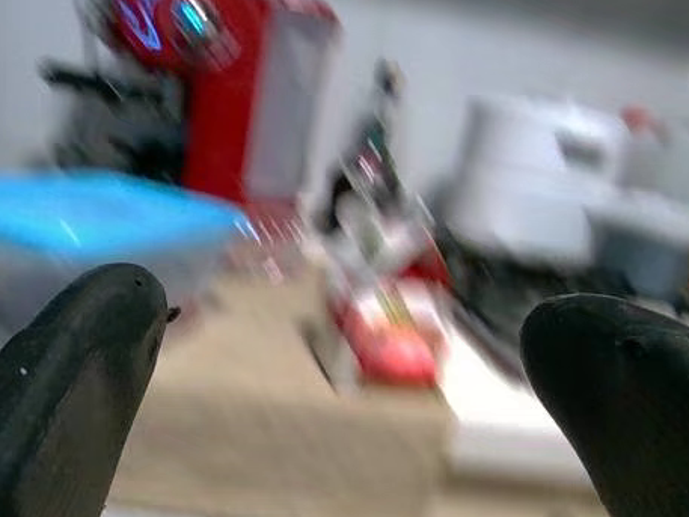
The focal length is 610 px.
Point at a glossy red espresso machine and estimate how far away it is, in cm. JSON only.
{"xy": [246, 45], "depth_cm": 61.7}
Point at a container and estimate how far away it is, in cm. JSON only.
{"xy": [5, 240], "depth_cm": 26.4}
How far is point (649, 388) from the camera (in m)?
0.073
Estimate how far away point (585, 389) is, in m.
0.087
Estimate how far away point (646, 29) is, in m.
0.877
